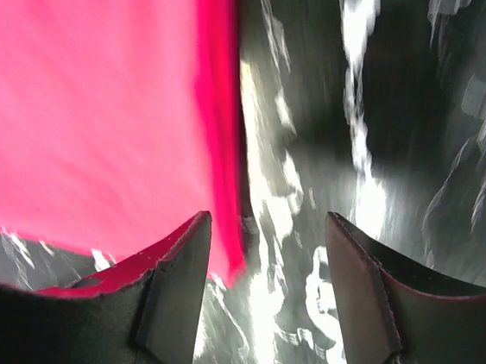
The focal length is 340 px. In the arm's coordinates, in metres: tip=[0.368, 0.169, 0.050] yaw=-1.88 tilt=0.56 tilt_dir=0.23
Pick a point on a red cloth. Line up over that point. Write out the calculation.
Red cloth: pixel (115, 80)
Going straight down, the gripper lands at: (290, 183)
Gap right in the picture: about -0.097 m
Gap up in the picture: about 0.054 m
Picture right, in the arm's axes = (cos(yaw), sin(yaw)) = (cos(-1.88), sin(-1.88)) = (-0.304, -0.953)
Picture up, in the arm's axes = (-sin(yaw), cos(yaw)) = (0.953, -0.304)
Move = gap right * picture right + gap up * picture up = -0.097 * (-0.304, -0.953) + 0.054 * (0.953, -0.304) = (0.081, 0.076) m
New position = tip + move = (0.368, 0.169) + (0.081, 0.076) = (0.449, 0.245) m
Length of the move = sqrt(0.081^2 + 0.076^2) = 0.111 m
Lined up already (within 0.02 m)? 0.111 >= 0.02, so no
